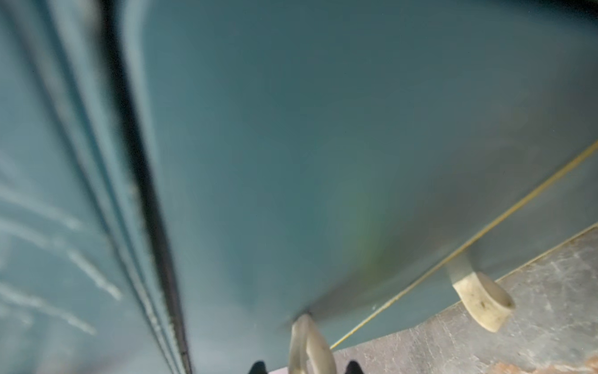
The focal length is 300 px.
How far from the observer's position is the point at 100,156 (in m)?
0.038

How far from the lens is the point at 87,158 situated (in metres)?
0.037

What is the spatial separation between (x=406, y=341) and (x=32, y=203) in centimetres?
22.6

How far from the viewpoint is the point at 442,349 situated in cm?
17.8

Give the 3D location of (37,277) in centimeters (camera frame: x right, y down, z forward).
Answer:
(-4.1, 1.3, 4.6)

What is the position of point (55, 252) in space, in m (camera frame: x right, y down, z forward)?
(-0.036, 0.009, 0.044)

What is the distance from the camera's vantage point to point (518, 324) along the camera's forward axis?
0.137 meters

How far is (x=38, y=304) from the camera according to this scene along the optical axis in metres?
0.050

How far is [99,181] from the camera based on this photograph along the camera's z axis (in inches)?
1.54

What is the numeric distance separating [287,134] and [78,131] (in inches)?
0.98

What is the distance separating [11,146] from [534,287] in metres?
0.175

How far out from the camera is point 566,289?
0.393 feet

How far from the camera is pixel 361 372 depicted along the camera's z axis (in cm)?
8.7

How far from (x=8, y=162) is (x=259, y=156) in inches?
1.17

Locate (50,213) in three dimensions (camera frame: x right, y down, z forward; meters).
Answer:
(-0.033, 0.003, 0.040)

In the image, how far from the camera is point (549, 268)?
126 millimetres
